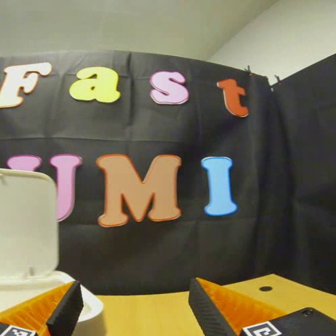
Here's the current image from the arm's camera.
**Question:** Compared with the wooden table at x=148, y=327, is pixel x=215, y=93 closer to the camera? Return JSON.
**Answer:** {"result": false}

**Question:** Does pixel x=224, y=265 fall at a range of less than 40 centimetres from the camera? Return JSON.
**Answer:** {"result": false}

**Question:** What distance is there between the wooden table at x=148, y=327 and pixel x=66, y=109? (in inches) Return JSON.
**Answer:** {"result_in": 37.6}

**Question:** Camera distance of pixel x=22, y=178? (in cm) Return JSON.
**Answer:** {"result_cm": 26.8}

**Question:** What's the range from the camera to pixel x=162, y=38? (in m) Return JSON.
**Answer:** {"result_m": 1.963}

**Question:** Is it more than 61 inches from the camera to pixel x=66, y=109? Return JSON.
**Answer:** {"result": false}

